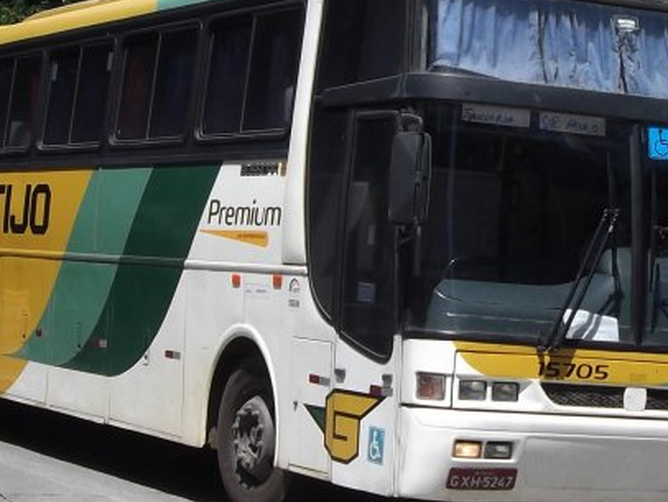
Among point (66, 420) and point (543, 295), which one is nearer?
point (543, 295)

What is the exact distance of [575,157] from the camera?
33.2 feet

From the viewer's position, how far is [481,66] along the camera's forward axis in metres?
10.0

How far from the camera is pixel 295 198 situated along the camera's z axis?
10.8m

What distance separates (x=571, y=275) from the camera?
32.9 ft

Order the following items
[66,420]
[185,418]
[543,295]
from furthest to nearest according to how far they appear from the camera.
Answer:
[66,420] → [185,418] → [543,295]

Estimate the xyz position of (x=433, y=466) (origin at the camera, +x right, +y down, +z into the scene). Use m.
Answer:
(0.53, 1.16, 9.66)

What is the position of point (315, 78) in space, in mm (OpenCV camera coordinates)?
(-113, -1036, 10792)

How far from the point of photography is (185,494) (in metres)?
12.8

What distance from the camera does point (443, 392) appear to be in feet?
31.9

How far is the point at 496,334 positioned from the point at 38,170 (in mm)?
6244

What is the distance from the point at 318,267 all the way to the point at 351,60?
124cm

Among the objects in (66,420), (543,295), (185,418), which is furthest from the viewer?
(66,420)

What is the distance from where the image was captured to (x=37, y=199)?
1490cm

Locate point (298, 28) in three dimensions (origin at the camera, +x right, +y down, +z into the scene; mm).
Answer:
(-219, -1377, 11149)

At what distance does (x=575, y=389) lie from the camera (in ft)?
32.8

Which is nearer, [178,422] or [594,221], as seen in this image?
[594,221]

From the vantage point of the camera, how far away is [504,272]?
9.87 meters

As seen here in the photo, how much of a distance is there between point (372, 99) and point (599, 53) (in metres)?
1.37

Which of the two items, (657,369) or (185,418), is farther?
(185,418)

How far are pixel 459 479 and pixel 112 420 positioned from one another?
14.5 feet

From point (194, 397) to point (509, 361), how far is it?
3.07 m

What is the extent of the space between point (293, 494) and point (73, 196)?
4063 millimetres
